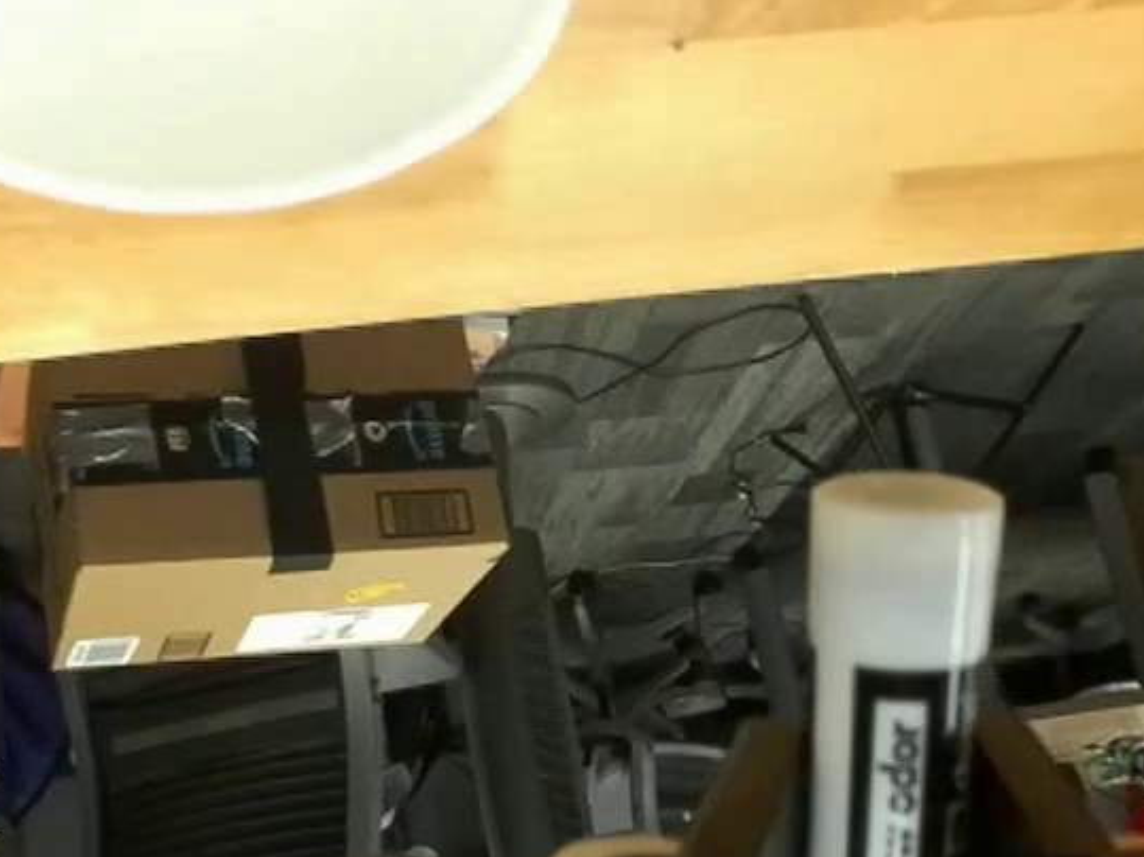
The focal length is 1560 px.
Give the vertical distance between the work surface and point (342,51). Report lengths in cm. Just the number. 12
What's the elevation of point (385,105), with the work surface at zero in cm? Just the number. 13
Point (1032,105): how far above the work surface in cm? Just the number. 0
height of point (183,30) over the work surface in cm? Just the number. 12
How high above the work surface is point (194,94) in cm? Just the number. 12
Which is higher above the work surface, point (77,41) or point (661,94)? point (77,41)
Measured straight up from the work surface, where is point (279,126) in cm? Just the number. 13
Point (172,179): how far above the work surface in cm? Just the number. 13
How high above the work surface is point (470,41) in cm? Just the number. 13
